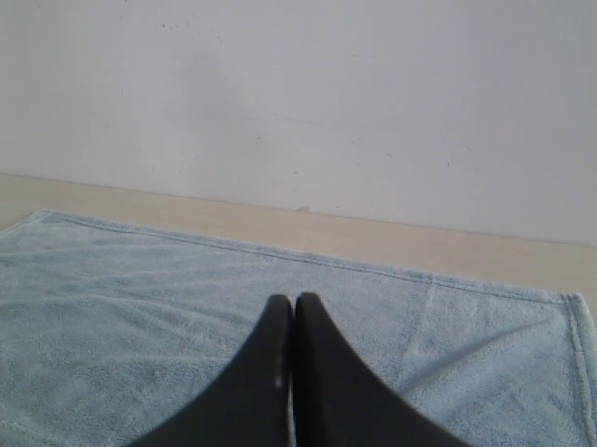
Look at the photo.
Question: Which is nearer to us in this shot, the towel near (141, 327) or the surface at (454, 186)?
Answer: towel near (141, 327)

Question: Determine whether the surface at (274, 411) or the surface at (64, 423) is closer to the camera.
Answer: surface at (274, 411)

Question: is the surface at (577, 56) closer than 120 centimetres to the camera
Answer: yes

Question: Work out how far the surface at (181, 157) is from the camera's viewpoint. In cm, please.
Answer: 77.3

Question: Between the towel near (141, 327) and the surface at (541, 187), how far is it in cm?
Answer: 52.5

